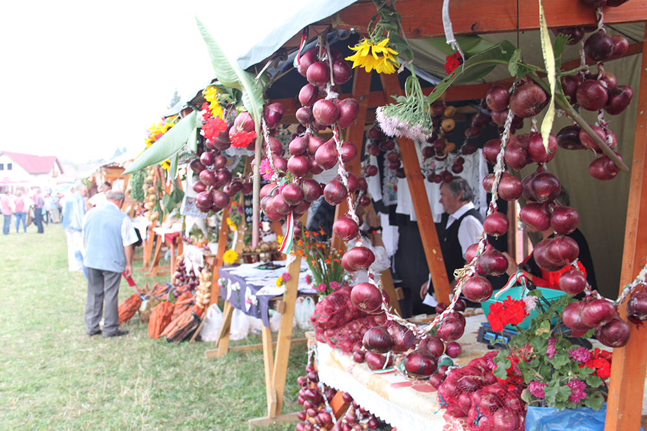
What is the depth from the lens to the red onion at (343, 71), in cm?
130.6
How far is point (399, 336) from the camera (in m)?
1.267
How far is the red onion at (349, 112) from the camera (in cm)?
126.3
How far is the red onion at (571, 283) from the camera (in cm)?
108.0
